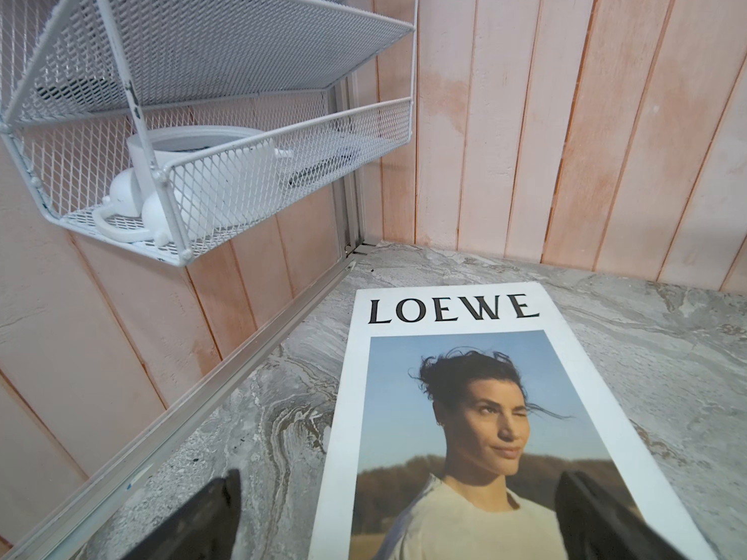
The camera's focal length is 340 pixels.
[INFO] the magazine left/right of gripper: Right.
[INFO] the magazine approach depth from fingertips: 0.09 m.
